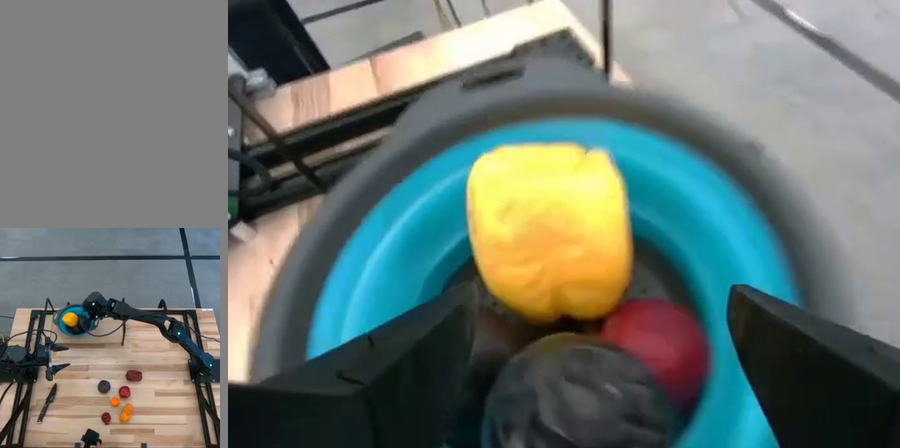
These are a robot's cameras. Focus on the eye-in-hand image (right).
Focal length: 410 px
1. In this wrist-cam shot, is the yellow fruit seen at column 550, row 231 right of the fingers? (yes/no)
No.
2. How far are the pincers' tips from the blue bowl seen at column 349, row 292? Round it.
About 12 centimeters from the blue bowl seen at column 349, row 292.
